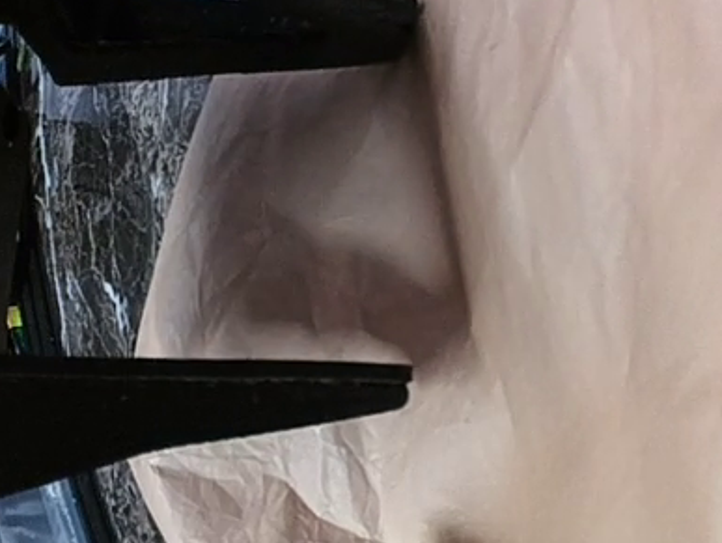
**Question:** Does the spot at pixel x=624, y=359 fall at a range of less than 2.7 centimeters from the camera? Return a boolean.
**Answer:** False

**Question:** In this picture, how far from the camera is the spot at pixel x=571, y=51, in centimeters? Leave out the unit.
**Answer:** 7.0

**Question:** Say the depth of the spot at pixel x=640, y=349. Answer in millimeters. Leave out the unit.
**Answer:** 64

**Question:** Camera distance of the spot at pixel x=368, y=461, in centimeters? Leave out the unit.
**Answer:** 10.2

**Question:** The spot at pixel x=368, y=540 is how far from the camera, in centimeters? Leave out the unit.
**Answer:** 10.4

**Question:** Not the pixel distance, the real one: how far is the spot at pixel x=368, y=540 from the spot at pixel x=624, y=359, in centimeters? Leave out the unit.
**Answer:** 6.0

